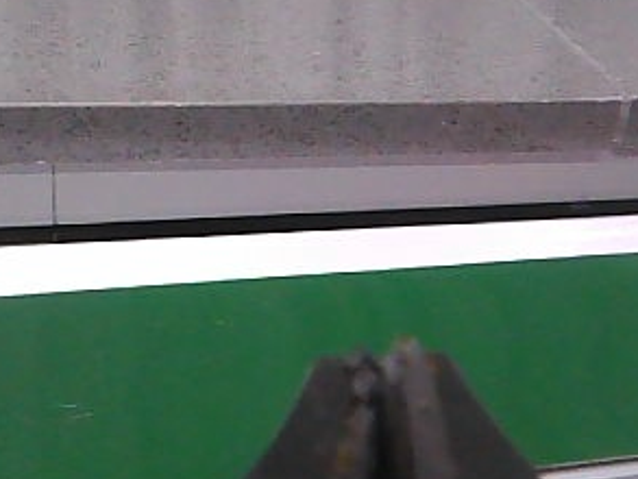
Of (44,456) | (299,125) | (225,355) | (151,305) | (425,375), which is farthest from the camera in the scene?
(299,125)

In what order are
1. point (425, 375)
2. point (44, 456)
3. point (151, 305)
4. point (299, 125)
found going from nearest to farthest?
1. point (425, 375)
2. point (44, 456)
3. point (151, 305)
4. point (299, 125)

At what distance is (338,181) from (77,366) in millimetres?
285

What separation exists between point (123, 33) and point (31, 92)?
12.3 cm

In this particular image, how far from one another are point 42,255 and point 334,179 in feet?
0.622

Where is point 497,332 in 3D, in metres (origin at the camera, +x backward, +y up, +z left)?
(-0.502, -0.043, -0.084)

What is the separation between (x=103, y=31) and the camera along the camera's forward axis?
0.754 metres

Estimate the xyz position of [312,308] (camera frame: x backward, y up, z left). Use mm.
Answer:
(-512, -33, 3)

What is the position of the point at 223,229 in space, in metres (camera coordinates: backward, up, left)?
(-0.713, 0.007, 0.063)

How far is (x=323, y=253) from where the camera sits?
68.8 centimetres

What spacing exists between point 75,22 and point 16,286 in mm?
220

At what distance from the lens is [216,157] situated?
673 millimetres

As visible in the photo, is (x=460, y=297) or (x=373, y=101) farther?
(x=373, y=101)

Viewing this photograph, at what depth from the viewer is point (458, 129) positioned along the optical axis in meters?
0.694

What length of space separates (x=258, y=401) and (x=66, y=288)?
0.228 m

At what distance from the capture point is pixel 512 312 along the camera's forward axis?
0.516 m

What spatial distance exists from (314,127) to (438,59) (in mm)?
127

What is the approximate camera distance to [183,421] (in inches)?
17.23

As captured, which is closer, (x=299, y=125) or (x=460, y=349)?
(x=460, y=349)

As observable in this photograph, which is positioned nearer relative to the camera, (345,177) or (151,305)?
(151,305)

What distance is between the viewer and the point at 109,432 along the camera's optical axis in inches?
16.94

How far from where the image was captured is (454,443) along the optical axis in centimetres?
9.5

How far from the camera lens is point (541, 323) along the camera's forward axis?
0.510 m
